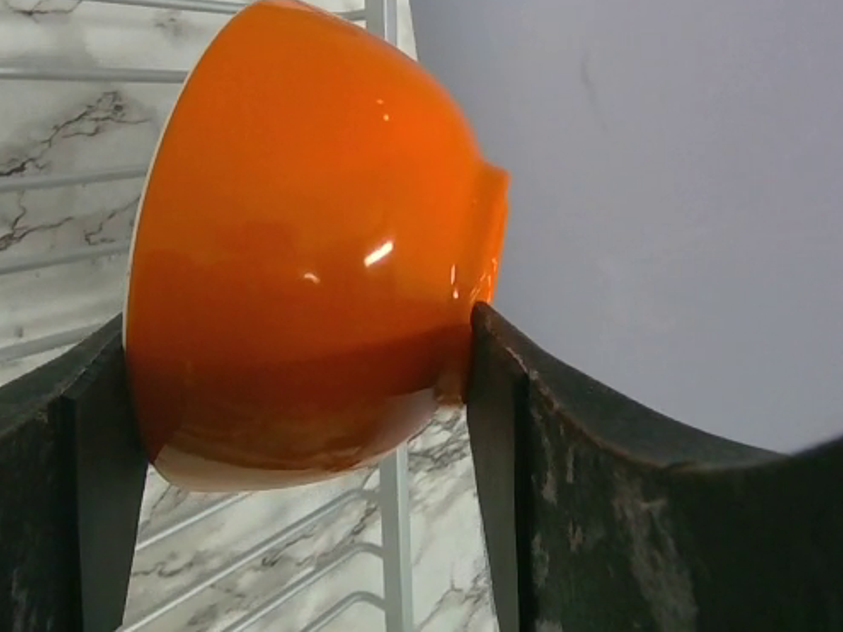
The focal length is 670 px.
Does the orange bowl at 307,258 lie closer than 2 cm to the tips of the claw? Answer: No.
